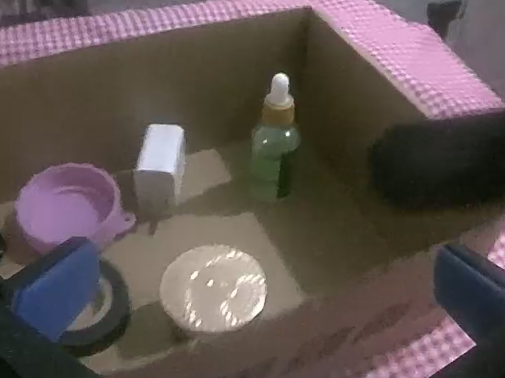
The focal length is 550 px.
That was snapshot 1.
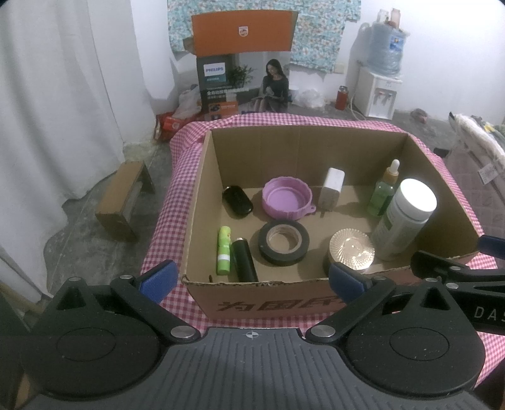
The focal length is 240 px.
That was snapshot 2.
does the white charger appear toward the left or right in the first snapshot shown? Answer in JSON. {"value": "left"}
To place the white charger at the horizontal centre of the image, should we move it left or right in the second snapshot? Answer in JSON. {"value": "left"}
